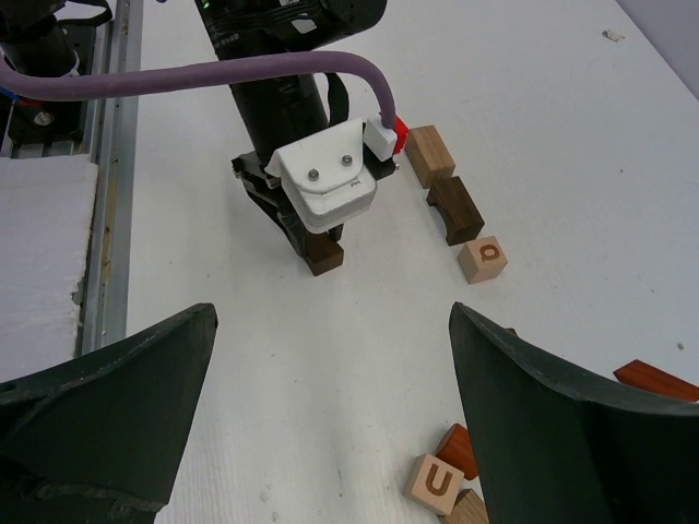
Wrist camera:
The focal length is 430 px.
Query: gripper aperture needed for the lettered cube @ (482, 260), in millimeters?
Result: about 39 millimeters
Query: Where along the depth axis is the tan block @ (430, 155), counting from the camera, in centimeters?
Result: about 43.5 centimeters
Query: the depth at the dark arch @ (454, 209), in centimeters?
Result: about 40.5 centimeters
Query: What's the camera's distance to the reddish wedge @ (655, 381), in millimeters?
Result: about 346 millimeters
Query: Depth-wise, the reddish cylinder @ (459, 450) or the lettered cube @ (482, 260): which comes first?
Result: the reddish cylinder
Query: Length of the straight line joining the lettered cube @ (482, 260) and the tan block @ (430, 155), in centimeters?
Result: about 12.6 centimeters
